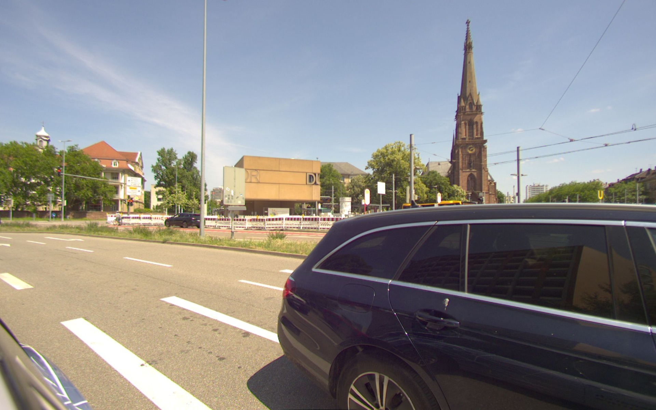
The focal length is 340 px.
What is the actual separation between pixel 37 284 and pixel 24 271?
2.43m

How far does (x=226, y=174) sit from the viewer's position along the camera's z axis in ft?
47.8

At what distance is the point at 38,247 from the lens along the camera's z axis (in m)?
15.4

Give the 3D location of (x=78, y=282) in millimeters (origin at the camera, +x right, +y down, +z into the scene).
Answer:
(-5206, 1614, 7252)

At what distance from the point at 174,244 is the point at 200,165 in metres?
3.75

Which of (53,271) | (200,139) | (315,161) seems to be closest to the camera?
(53,271)

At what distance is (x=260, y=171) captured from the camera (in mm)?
38189

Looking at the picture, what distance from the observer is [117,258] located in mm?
10928

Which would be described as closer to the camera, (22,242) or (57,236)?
(22,242)

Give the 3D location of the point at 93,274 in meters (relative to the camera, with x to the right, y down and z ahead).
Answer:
(-5.49, 1.64, 8.13)

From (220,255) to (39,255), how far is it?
6661 mm

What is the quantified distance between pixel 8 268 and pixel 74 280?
12.9ft

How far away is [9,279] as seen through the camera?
7699mm

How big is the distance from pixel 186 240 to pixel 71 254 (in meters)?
4.22

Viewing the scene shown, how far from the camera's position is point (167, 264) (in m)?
9.52

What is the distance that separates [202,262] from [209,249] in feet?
11.3

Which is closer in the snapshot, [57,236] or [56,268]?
[56,268]

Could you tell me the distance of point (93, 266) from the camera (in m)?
9.44

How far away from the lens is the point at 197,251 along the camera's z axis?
12.5 metres

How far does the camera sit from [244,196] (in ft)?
50.3

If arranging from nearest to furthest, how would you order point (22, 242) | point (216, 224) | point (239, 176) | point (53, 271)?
point (53, 271) < point (239, 176) < point (22, 242) < point (216, 224)

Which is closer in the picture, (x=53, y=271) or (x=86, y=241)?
(x=53, y=271)

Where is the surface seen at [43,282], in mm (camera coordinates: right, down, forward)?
(-6015, 1643, 7352)
